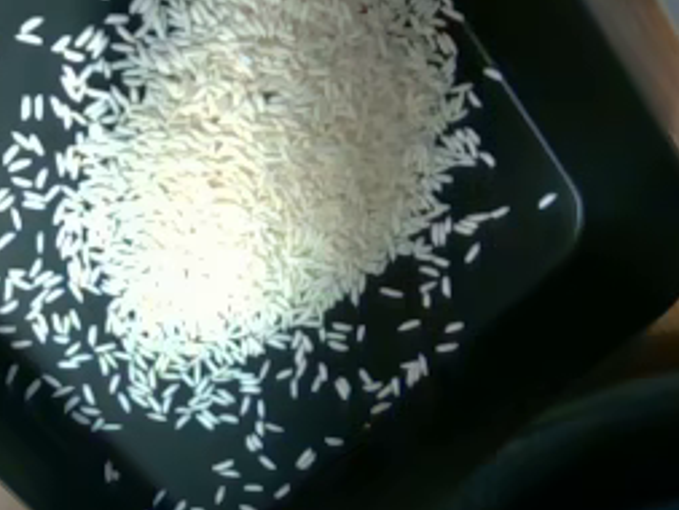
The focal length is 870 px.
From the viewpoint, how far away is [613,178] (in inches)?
11.08

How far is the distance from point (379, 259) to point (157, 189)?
71mm

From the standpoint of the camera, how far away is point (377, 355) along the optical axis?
0.919ft

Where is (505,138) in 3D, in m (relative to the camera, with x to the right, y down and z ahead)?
(0.047, -0.034, 0.280)

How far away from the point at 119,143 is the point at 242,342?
70 mm

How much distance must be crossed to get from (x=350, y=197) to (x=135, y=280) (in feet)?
0.223

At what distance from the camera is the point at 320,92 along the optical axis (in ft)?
0.848

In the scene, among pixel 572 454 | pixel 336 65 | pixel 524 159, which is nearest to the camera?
pixel 336 65

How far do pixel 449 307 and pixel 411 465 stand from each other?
0.051 m

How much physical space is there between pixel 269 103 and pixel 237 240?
0.131 ft

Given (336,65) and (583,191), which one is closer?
(336,65)

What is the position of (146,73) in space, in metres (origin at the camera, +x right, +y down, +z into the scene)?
(-0.054, -0.050, 0.241)

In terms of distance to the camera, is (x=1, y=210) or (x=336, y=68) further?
(x=336, y=68)

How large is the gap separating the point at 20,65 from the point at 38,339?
7.7cm

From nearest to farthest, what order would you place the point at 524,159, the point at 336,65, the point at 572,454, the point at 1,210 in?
the point at 1,210, the point at 336,65, the point at 524,159, the point at 572,454

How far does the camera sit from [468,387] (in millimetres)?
285

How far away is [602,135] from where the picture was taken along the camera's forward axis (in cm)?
27.5

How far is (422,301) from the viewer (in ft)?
0.924

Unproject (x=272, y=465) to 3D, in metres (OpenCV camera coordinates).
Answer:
(-0.022, 0.067, 0.276)

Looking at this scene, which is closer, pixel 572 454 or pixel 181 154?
pixel 181 154

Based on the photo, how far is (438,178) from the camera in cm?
27.5

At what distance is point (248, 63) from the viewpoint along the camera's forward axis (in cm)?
25.0

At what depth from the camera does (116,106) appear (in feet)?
0.786
